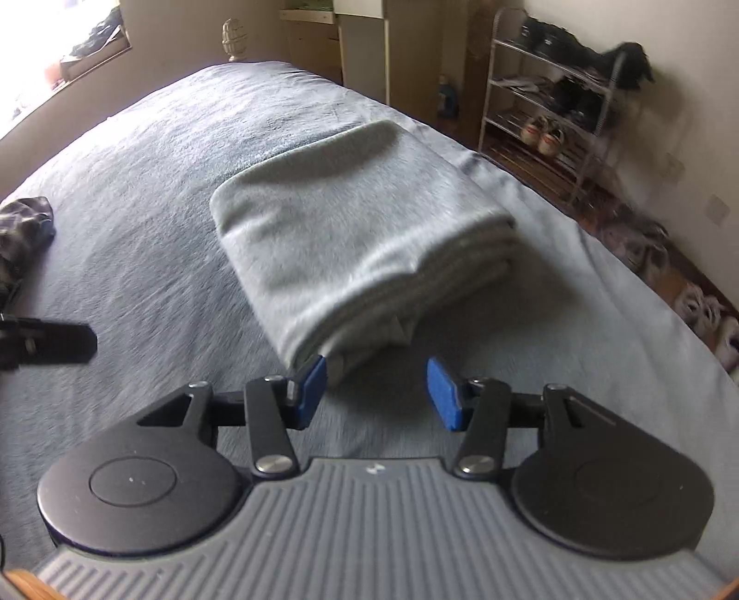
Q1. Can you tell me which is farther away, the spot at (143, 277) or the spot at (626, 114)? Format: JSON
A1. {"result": "spot at (626, 114)"}

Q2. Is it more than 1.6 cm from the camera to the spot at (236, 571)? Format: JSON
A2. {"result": true}

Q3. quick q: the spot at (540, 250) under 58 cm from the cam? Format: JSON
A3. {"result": true}

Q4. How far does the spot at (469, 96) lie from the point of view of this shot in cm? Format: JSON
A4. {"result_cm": 120.6}

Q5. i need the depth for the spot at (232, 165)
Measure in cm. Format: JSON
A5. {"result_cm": 45.7}

